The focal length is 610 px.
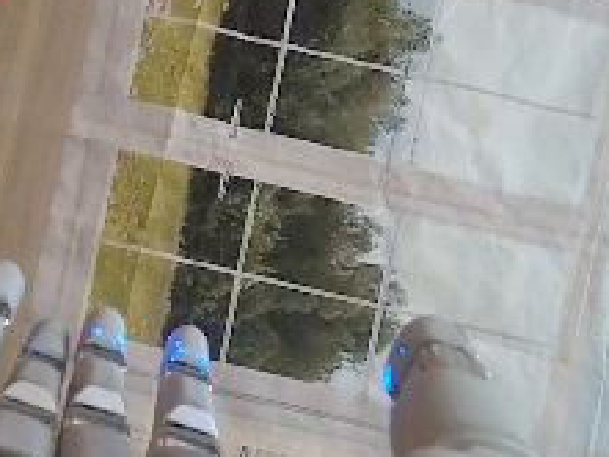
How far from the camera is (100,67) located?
1.792ft

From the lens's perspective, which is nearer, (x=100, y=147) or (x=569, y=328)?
(x=100, y=147)

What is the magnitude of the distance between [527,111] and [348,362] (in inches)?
10.35

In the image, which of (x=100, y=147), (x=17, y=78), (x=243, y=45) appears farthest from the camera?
(x=243, y=45)

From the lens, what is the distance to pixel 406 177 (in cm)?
59.9

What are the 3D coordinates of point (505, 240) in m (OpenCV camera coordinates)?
(0.171, 0.016, 0.612)

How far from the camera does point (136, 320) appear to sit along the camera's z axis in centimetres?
51.6

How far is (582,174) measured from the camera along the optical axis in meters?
0.641

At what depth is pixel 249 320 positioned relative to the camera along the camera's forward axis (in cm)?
54.2

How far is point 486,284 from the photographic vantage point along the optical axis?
1.974ft

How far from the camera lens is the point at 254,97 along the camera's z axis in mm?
577

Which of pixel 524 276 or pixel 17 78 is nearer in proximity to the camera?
pixel 17 78

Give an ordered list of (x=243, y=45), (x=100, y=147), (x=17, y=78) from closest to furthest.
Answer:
(x=17, y=78) < (x=100, y=147) < (x=243, y=45)

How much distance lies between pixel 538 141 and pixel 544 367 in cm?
18.7

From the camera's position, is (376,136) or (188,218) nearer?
(188,218)

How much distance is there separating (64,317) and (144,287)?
75mm

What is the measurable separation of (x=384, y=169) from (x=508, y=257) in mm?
133

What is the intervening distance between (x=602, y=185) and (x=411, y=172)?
174mm

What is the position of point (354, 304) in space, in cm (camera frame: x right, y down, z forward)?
(4.0, 6.5, 56.9)

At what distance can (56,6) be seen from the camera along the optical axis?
0.411 m

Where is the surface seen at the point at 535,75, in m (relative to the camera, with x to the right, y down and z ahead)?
(0.194, -0.118, 0.643)

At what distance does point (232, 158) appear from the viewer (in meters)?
0.563

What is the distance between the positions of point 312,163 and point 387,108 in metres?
0.081
